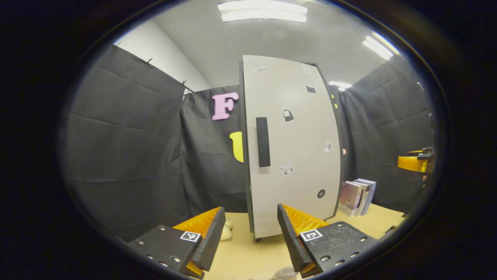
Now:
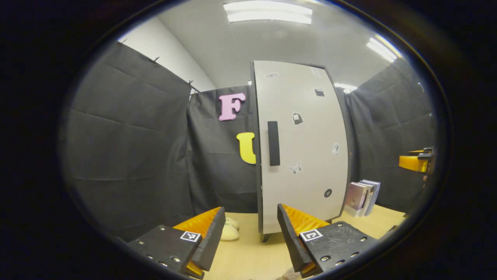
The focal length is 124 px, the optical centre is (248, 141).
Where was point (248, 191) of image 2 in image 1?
[242, 191]
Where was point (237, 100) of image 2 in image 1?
[230, 99]
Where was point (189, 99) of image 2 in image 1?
[182, 100]
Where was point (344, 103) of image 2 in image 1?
[339, 101]
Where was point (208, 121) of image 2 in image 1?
[202, 121]
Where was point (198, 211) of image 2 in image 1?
[194, 211]
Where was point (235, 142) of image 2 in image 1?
[229, 141]
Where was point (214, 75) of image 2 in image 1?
[209, 75]
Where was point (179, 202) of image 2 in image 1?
[174, 202]
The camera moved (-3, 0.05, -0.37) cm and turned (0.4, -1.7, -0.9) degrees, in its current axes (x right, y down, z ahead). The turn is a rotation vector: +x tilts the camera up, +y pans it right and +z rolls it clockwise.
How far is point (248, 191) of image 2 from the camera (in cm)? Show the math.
In image 1: (242, 191)
Lens distortion: too large to triangulate
Depth by eye ≈ 102.3 cm
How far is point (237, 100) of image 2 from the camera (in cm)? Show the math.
In image 1: (230, 99)
Lens distortion: too large to triangulate
Depth by eye ≈ 137.7 cm
